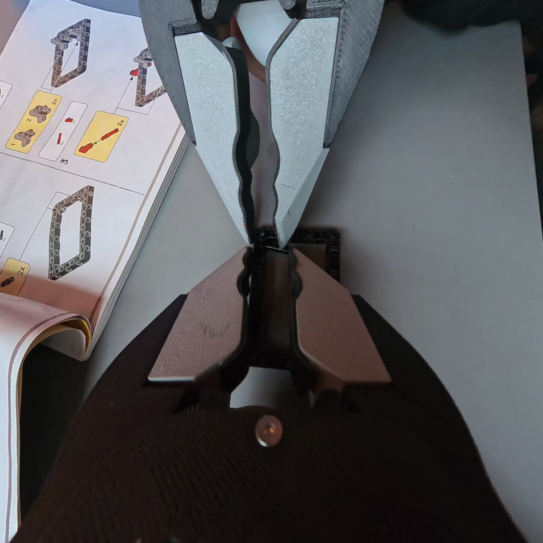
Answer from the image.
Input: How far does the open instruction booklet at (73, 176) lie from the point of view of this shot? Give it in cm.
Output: 17.5 cm
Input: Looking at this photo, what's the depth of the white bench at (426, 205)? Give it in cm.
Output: 15.3 cm
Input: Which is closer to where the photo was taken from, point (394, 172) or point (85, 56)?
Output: point (394, 172)
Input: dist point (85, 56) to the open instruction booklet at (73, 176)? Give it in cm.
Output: 11.6 cm
